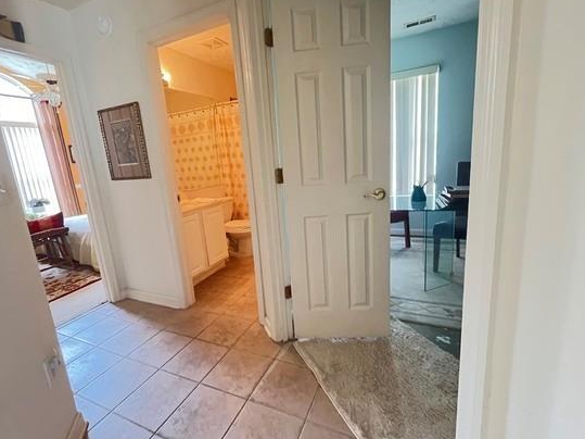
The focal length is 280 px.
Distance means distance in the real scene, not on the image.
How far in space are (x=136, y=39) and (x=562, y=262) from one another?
254cm

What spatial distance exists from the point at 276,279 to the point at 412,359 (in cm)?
92

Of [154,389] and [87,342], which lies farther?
[87,342]

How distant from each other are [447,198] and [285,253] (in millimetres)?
1707

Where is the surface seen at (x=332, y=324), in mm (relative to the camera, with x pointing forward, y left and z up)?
(1876, -255, -682)

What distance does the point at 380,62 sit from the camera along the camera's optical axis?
1.50m

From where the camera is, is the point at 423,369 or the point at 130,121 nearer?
the point at 423,369

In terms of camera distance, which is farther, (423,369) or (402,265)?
(402,265)

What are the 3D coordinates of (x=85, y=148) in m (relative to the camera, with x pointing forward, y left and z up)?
(2.28, 1.75, 0.60)

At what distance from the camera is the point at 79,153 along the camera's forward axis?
2.27 metres

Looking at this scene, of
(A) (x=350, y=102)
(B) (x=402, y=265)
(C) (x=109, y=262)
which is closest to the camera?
(A) (x=350, y=102)

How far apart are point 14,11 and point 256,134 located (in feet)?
6.27

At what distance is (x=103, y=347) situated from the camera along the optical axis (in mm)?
1958

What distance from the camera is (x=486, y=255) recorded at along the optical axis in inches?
26.3

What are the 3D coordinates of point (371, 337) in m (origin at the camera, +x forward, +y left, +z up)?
(1.89, -0.51, -0.77)

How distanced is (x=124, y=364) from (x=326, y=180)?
1.72m

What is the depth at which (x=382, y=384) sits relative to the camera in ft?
5.02

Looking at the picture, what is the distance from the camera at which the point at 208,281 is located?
9.52ft

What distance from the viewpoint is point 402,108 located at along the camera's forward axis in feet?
12.3

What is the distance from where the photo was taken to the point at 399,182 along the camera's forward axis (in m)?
3.98

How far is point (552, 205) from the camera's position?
560 millimetres

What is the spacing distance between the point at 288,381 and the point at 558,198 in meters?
1.48

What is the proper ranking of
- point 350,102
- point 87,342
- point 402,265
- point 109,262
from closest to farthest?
point 350,102, point 87,342, point 109,262, point 402,265
